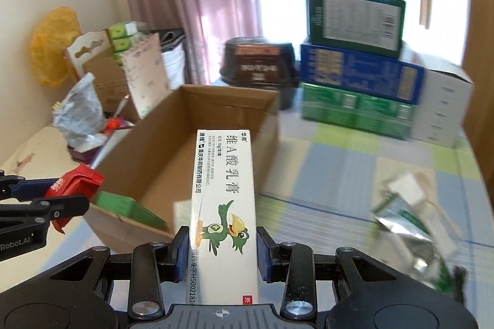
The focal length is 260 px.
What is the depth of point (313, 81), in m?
0.531
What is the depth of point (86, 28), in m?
1.520
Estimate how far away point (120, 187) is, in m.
0.416
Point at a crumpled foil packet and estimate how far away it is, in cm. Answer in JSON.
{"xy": [412, 225], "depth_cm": 29.9}
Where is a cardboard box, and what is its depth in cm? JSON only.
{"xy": [188, 124], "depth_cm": 58.1}
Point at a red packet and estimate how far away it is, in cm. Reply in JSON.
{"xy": [77, 185], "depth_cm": 18.4}
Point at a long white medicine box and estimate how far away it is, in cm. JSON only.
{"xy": [223, 194], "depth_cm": 13.9}
